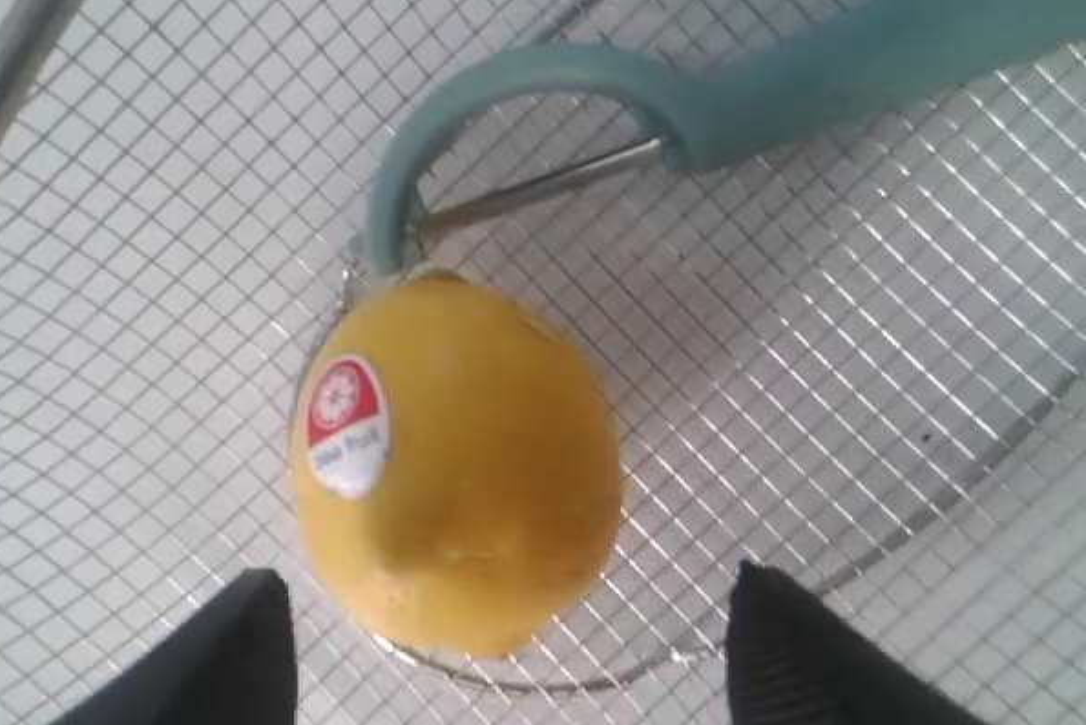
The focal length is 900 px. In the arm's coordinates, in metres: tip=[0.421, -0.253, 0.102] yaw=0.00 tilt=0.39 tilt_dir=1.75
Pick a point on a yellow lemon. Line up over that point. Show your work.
Yellow lemon: pixel (457, 464)
Spot straight below the gripper: (518, 604)
Gap right in the picture ≈ -0.009 m
Gap up in the picture ≈ 0.022 m
Picture right, in the arm's axes = (cos(yaw), sin(yaw)) = (cos(0.00), sin(0.00)) = (1.000, 0.000)
Picture up, in the arm's axes = (-sin(yaw), cos(yaw)) = (0.000, 1.000)
Move = gap right × picture right + gap up × picture up = -0.009 × (1.000, 0.000) + 0.022 × (0.000, 1.000) = (-0.009, 0.022) m
Goal = tip + move = (0.421, -0.253) + (-0.009, 0.022) = (0.412, -0.231) m
Length of the move = √((-0.009)² + 0.022²) = 0.024 m
Lined up already (within 0.02 m)? 0.024 ≥ 0.02, so no
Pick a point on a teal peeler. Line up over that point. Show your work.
Teal peeler: pixel (776, 86)
Spot straight below the gripper: (518, 604)
Gap right in the picture ≈ 0.046 m
Gap up in the picture ≈ 0.090 m
Picture right, in the arm's axes = (cos(yaw), sin(yaw)) = (cos(0.00), sin(0.00)) = (1.000, 0.000)
Picture up, in the arm's axes = (-sin(yaw), cos(yaw)) = (0.000, 1.000)
Move = gap right × picture right + gap up × picture up = 0.046 × (1.000, 0.000) + 0.090 × (0.000, 1.000) = (0.046, 0.090) m
Goal = tip + move = (0.421, -0.253) + (0.046, 0.090) = (0.467, -0.163) m
Length of the move = √(0.046² + 0.090²) = 0.101 m
Lined up already (within 0.02 m)? 0.101 ≥ 0.02, so no
